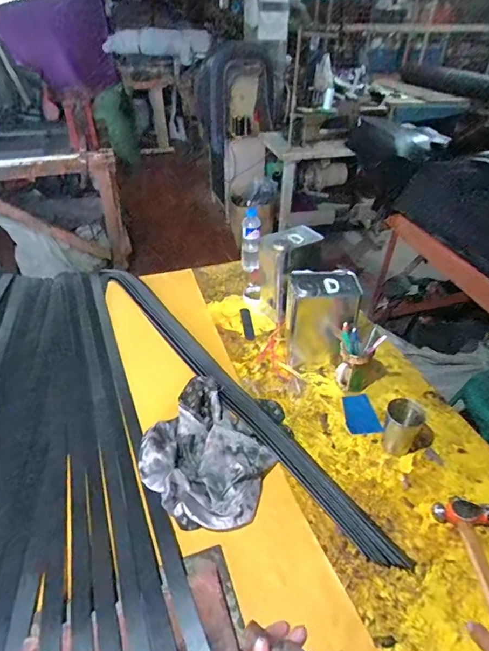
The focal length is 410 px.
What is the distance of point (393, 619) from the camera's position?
604 millimetres

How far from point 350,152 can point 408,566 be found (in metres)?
2.32

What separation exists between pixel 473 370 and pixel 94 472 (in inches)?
56.83

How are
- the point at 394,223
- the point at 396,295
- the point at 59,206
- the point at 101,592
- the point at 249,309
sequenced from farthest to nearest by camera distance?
1. the point at 59,206
2. the point at 396,295
3. the point at 394,223
4. the point at 249,309
5. the point at 101,592

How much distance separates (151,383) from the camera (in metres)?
0.94

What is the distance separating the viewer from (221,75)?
240.4 cm

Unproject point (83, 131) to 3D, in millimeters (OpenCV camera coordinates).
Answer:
(-843, -1020, 2138)

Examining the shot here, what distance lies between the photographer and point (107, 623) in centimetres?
57.9

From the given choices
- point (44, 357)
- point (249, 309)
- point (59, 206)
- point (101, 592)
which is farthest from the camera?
point (59, 206)

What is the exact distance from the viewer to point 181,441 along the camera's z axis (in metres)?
0.80

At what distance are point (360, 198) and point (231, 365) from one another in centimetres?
209.4

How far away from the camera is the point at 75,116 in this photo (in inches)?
81.17

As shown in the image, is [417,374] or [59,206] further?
[59,206]

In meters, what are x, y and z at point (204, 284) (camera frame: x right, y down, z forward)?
(-0.129, -0.132, 1.298)

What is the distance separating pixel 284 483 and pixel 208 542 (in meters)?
0.17

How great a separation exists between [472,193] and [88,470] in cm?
234.0

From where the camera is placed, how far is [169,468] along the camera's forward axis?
0.76 metres

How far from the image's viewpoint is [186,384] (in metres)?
0.92

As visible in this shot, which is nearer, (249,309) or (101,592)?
(101,592)

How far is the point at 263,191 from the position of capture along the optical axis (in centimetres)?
257.7

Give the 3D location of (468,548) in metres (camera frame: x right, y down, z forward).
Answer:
(0.369, 0.368, 0.669)

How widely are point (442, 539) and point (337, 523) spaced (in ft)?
0.58

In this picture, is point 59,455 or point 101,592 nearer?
point 101,592
